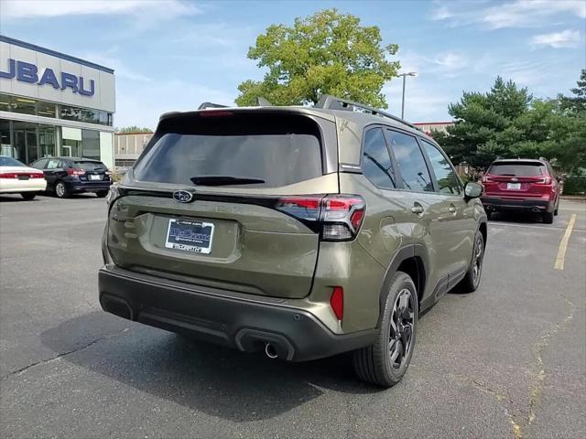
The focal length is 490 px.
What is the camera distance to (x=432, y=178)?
4.25 meters

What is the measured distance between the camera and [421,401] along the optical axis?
304cm

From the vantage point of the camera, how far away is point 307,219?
257cm

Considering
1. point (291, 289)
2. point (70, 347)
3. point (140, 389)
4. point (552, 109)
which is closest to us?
point (291, 289)

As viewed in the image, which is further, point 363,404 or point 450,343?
point 450,343

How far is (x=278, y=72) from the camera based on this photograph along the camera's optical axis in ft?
132

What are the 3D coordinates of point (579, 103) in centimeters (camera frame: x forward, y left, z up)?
(3884, -2253, 912)

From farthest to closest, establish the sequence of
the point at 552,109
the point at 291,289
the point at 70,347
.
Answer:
the point at 552,109 → the point at 70,347 → the point at 291,289

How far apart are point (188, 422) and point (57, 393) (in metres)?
0.93

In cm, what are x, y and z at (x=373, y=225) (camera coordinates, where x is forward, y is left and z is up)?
(281, -46, -3)

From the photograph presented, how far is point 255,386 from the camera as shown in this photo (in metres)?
3.18

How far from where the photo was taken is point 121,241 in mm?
3205

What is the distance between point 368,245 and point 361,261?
0.11 meters

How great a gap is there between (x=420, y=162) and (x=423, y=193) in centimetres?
39

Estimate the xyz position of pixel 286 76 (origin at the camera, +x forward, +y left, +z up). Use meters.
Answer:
(40.66, 0.57, 11.81)

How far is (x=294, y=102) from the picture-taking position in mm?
38031

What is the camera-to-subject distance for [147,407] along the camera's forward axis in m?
2.89

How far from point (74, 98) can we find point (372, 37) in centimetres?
2406

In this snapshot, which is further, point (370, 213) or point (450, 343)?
point (450, 343)

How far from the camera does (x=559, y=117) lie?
99.5 ft

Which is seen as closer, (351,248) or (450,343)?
(351,248)

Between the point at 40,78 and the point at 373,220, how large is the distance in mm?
26036

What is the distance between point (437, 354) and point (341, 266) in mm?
1682
